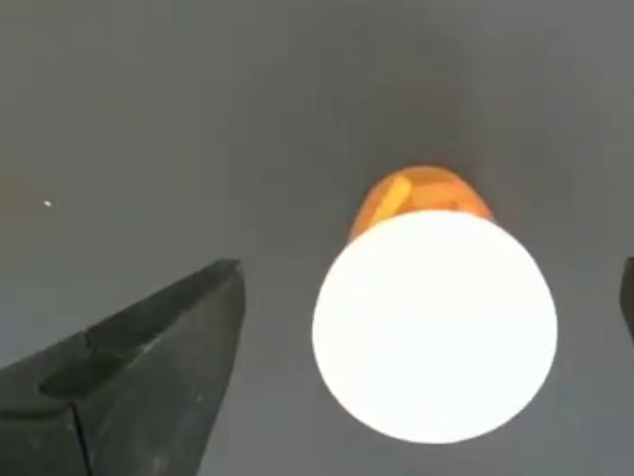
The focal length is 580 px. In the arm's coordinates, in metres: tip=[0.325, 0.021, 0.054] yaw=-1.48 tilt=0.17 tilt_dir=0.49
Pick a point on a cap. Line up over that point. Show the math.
Cap: at (431, 326)
Going straight down, the gripper lands at: (432, 279)
Gap right in the image: about 0.000 m
Gap up in the image: about -0.008 m
Image right, in the arm's axes = (cos(yaw), sin(yaw)) = (cos(-1.48), sin(-1.48)) = (0.091, -0.996)
Image up, in the arm's axes = (-sin(yaw), cos(yaw)) = (0.996, 0.091)
Move = gap right * image right + gap up * image up = 0.000 * (0.091, -0.996) + (-0.008) * (0.996, 0.091) = (-0.008, -0.001) m
Goal = tip + move = (0.325, 0.021) + (-0.008, -0.001) = (0.317, 0.020) m
Length of the move = sqrt((-0.008)^2 + (-0.001)^2) = 0.008 m
Lined up to begin with (within 0.02 m)? 0.008 < 0.02, so yes
